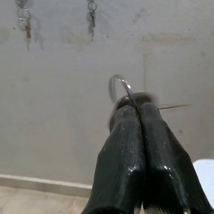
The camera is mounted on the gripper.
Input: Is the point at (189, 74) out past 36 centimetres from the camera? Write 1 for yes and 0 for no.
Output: 1
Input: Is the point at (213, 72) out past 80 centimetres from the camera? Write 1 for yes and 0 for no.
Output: 0
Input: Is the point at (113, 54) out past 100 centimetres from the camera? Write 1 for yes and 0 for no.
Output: 0
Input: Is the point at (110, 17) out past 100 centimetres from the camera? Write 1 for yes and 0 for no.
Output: 0
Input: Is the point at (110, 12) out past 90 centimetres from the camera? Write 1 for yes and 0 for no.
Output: 0
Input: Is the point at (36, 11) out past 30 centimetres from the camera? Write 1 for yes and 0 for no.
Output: 1
